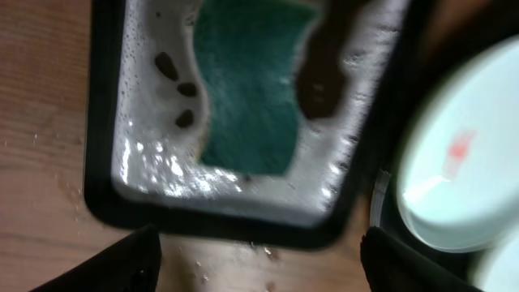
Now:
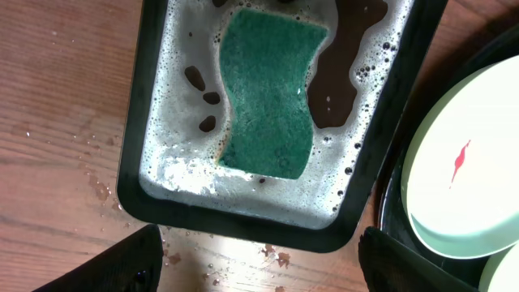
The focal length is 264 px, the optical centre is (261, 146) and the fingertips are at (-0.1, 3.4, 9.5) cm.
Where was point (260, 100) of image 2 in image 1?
[242, 92]
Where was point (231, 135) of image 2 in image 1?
[211, 132]
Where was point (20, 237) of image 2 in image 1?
out of view
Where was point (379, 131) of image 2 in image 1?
[377, 123]
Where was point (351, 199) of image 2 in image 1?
[345, 196]
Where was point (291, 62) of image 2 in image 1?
[276, 48]
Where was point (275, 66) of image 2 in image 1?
[257, 52]
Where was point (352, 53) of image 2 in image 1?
[344, 35]
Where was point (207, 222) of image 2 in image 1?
[190, 224]
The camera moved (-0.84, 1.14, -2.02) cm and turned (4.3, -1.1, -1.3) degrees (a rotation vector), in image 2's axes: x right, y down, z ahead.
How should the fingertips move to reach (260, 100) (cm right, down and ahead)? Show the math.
Same point in image 1: (242, 92)
Lens distortion: small
Without the rotation = (242, 92) rotated by (-4.3, 1.1, 1.3) degrees = (248, 112)
Shift in x = 248 − 260 = -12 px
Pixels from centre = 248 − 261 = -13 px
Depth = (focal length × move right − pixels from centre × move ahead) ÷ shift = (264 × (-0.84) − (-13) × (-2.02)) ÷ (-12) = (-221.76 − 26.26) ÷ (-12) = -248.02 ÷ (-12) = 20.7 cm
Right of the camera = (x − centre x) × depth ÷ focal length = (260 − 261) × 20.7 ÷ 264 = -0.1 cm
Down from the camera = (y − centre y) × depth ÷ focal length = (100 − 146) × 20.7 ÷ 264 = -3.6 cm
Offset = (right, down, depth) − fingertips = (-0.1, -3.6, 20.7) − (-0.1, 3.4, 9.5) = (0.0, -7.0, 11.2) cm
Between the fingers? no
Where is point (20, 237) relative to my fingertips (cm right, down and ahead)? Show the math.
Same point in image 1: out of view, so can't triangulate
Depth ≈ 23.6 cm
Right of the camera ≈ -21.8 cm
Down from the camera ≈ 8.2 cm
Offset = (right, down, depth) − fingertips = (-21.8, 8.2, 23.6) − (-0.1, 3.4, 9.5) = (-21.7, 4.8, 14.1) cm
Between the fingers? no
